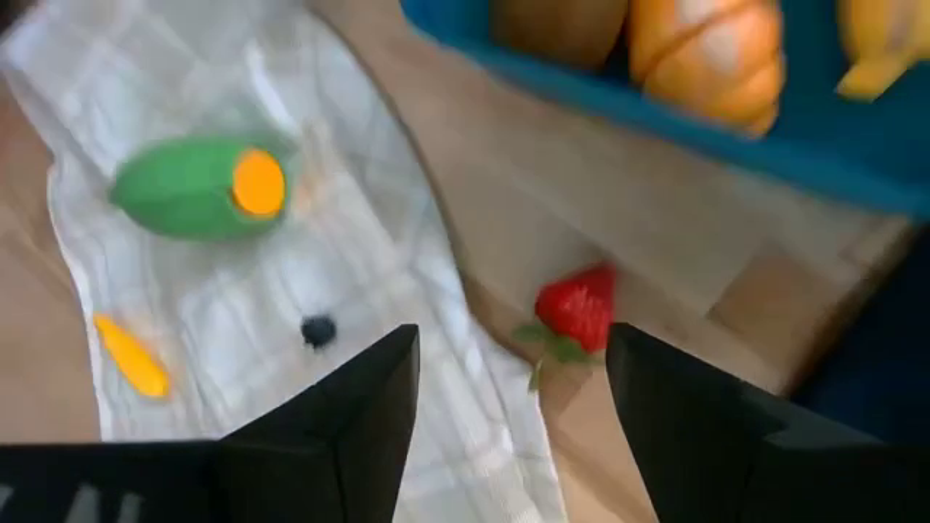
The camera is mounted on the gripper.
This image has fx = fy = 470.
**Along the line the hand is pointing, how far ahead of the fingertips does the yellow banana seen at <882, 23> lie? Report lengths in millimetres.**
Around 61 millimetres to go.

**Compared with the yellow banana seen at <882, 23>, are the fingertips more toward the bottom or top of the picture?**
The fingertips are closer to the bottom edge than the yellow banana seen at <882, 23>.

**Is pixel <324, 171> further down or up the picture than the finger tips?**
In the picture, pixel <324, 171> appears further up.

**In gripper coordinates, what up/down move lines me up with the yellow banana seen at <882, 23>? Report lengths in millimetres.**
The gripper should go 73 millimetres up.

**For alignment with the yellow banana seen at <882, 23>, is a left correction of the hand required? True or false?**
False.

